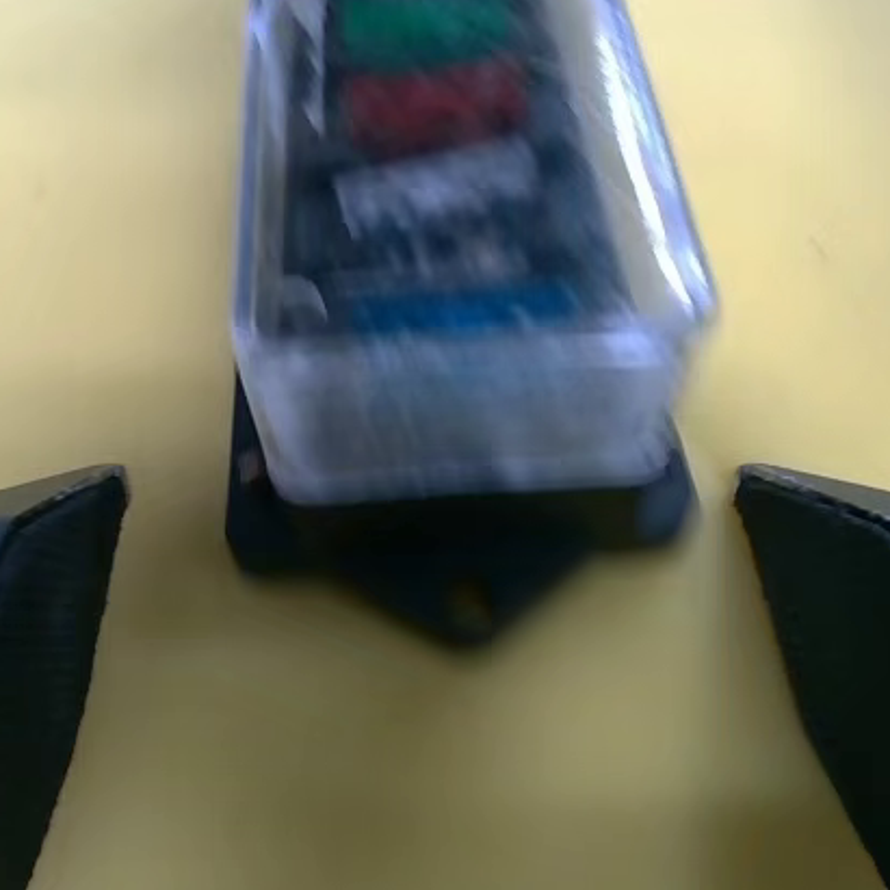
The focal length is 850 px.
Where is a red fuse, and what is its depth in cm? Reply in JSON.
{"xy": [399, 115], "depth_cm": 8.8}
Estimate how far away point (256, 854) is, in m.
0.081
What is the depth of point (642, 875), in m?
0.079
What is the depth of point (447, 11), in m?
0.097
